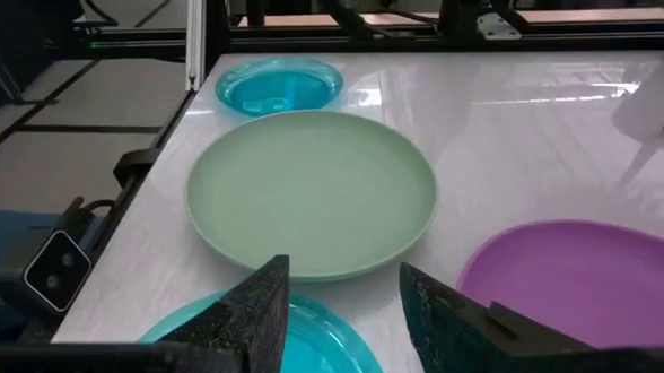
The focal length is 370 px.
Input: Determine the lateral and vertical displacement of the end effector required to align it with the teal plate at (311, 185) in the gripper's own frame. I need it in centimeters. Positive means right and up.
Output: [-1, -4]
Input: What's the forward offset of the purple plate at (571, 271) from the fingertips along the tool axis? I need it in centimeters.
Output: 12
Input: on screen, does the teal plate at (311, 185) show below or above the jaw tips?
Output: above
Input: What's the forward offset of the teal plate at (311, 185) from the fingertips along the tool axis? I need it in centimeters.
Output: 21
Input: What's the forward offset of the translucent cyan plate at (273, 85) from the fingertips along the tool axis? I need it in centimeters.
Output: 39
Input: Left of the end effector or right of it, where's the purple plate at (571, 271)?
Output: right
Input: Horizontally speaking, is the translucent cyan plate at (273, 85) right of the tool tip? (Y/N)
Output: N
